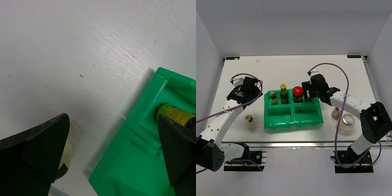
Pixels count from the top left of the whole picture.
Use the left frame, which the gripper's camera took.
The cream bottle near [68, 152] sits 4.3 in from the gripper's fingertips.
